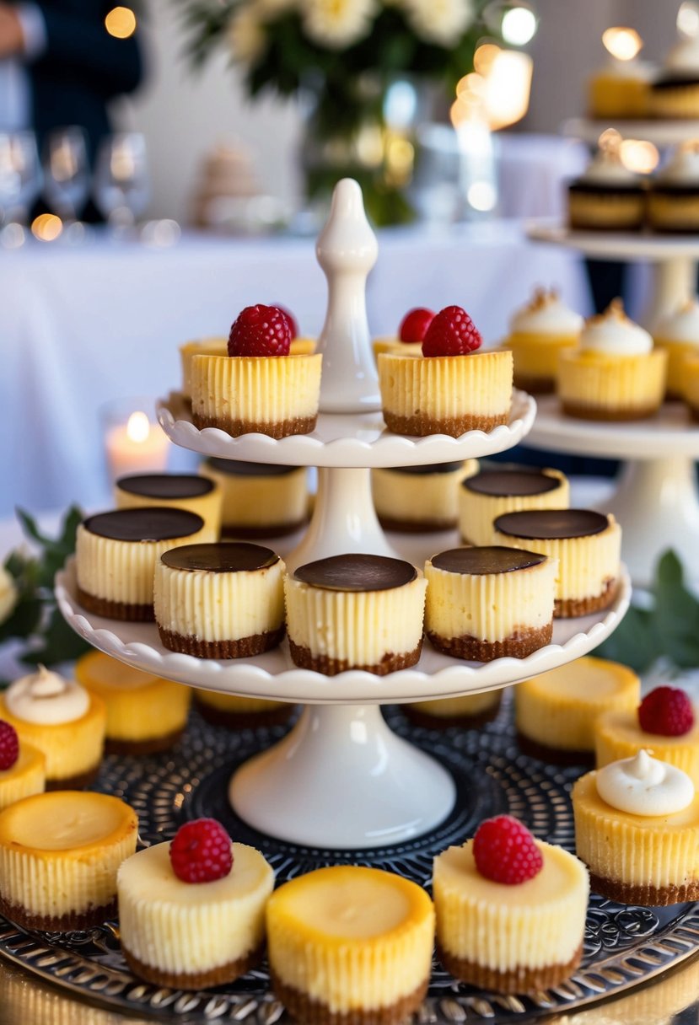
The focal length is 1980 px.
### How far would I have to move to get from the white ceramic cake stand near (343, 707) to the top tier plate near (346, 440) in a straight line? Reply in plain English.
I'd say 13.6 cm.

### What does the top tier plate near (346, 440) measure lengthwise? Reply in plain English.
I'd put the top tier plate near (346, 440) at 11.8 cm.

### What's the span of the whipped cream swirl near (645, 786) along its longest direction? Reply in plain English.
It's about 3.4 cm long.

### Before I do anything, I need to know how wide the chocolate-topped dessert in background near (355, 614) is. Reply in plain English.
Maybe 4.6 cm.

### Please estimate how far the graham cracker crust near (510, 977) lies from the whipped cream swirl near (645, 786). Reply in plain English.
Roughly 9.1 cm in a straight line.

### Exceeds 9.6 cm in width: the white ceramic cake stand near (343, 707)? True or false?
True

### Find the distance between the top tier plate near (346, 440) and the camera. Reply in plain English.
That's 64.7 cm.

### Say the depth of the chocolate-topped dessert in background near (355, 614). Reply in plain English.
Approximately 64.7 cm.

